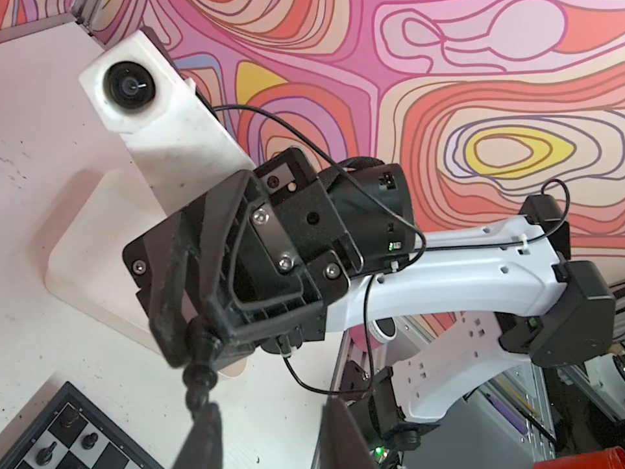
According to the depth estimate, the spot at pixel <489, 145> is seven hundred twenty-five millimetres from the camera.
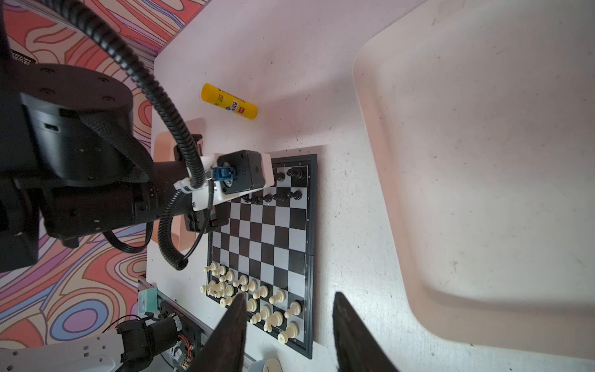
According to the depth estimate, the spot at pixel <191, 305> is four hundred ninety-nine millimetres from the camera.
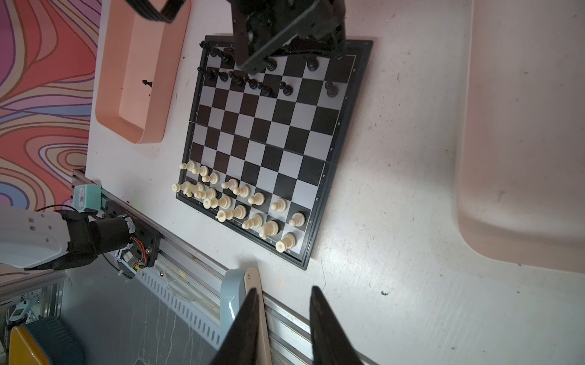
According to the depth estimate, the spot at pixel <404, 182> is two hundred eighteen millimetres from the camera.
